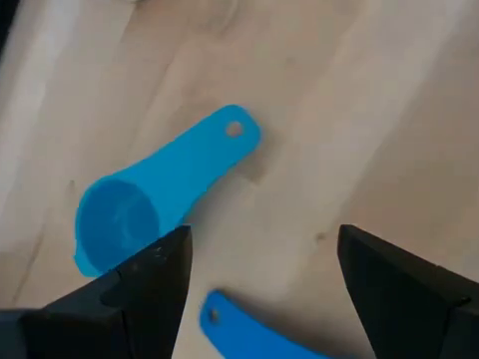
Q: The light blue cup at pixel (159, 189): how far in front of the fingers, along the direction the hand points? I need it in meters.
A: The light blue cup at pixel (159, 189) is 0.066 meters ahead.
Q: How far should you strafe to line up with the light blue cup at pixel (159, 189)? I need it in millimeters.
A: Should be 55 millimeters to the left.
